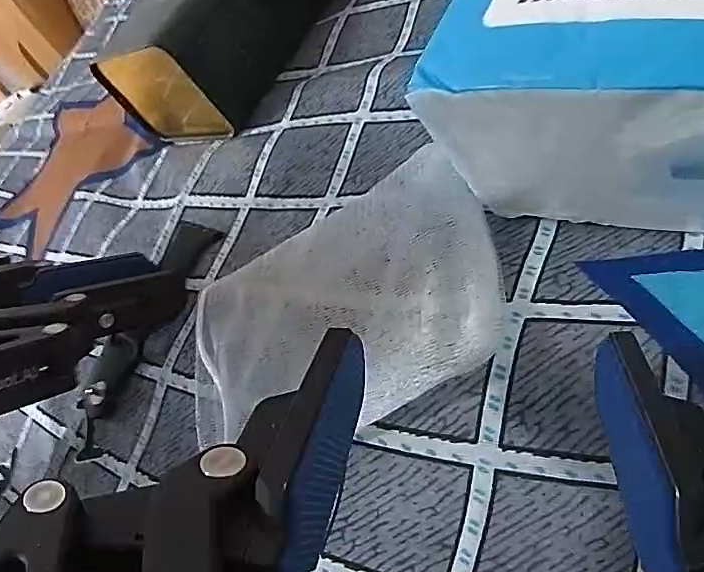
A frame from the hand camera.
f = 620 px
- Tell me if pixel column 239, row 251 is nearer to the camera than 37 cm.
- Yes.
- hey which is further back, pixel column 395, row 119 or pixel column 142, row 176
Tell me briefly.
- Pixel column 142, row 176 is deeper.
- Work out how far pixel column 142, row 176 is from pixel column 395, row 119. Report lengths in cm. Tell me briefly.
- Somewhere around 15.3 cm.
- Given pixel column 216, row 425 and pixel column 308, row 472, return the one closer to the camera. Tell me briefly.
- Pixel column 308, row 472, it seems.
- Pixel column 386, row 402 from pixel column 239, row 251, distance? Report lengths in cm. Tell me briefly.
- About 9.8 cm, straight-line.
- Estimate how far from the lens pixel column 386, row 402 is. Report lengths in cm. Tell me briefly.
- Maybe 16.6 cm.
